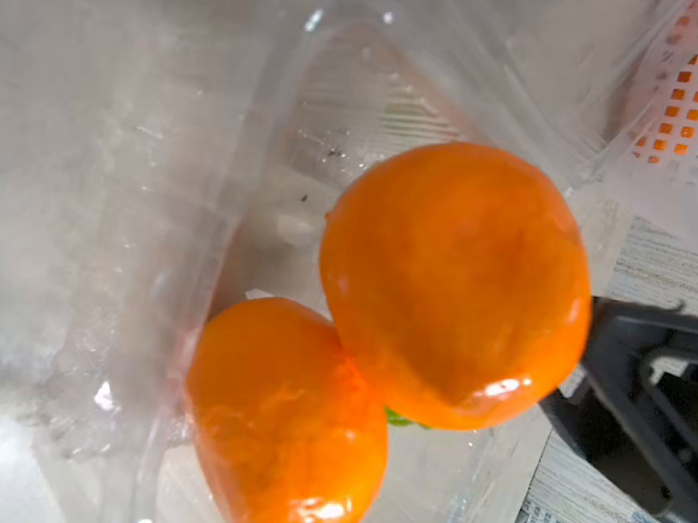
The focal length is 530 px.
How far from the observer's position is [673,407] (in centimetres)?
13.9

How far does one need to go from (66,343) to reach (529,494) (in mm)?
690

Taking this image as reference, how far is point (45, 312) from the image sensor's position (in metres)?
0.116

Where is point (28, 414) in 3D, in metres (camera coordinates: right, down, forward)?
(-0.075, 0.034, 0.120)

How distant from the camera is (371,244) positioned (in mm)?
117

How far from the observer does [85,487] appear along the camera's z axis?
138mm

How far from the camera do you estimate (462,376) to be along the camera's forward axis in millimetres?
110

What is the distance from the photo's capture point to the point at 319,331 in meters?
0.130

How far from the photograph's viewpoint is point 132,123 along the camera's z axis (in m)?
0.117

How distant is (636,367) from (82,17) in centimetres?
14.5

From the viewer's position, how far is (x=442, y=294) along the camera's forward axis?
11.0cm

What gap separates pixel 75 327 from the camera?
0.122 meters

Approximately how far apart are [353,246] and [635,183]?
0.345 m

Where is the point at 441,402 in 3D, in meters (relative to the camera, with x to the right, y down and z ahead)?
(0.019, 0.028, 0.112)

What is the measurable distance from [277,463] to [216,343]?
30 millimetres

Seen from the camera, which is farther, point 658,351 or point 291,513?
point 658,351

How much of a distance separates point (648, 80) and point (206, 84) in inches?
14.24

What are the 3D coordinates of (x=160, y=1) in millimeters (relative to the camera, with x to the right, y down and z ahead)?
(-41, -52, 114)

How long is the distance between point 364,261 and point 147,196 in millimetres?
54

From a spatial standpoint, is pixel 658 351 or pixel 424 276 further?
pixel 658 351

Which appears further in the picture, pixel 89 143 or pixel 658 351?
pixel 658 351
